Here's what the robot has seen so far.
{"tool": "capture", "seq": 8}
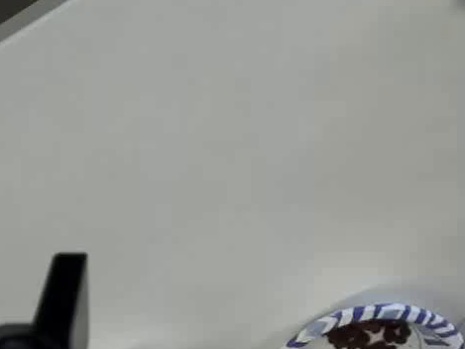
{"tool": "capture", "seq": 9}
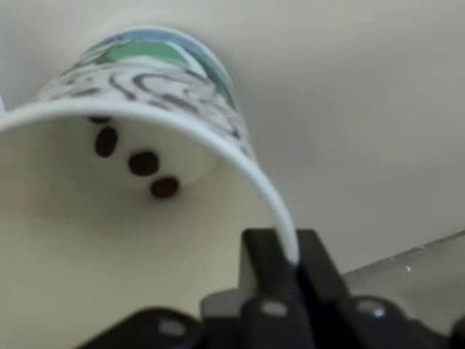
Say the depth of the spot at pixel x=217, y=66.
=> 255 mm
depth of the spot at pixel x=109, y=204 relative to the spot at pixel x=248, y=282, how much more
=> 91 mm
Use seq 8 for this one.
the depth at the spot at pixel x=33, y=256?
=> 461 mm
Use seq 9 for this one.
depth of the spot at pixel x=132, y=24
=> 251 mm
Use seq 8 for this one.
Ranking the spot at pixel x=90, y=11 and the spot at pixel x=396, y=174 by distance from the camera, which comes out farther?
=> the spot at pixel x=396, y=174
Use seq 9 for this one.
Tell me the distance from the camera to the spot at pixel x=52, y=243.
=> 210 mm
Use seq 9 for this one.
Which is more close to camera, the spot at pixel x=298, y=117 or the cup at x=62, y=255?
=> the cup at x=62, y=255
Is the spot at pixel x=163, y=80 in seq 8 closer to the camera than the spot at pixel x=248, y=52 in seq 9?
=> nope
